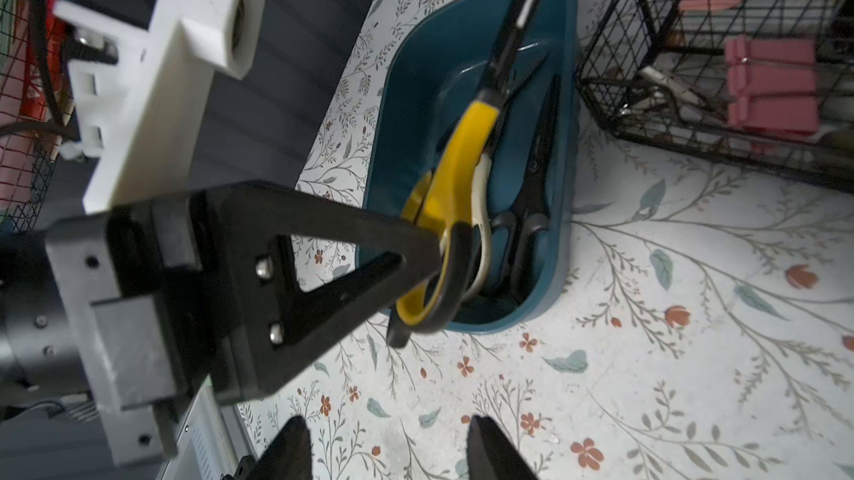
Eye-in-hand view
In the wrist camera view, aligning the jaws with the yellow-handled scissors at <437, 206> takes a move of 1.5 centimetres to the right and 4.0 centimetres up.
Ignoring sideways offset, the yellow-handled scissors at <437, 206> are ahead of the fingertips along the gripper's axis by 5.6 centimetres.
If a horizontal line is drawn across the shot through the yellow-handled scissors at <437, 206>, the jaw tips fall below it.
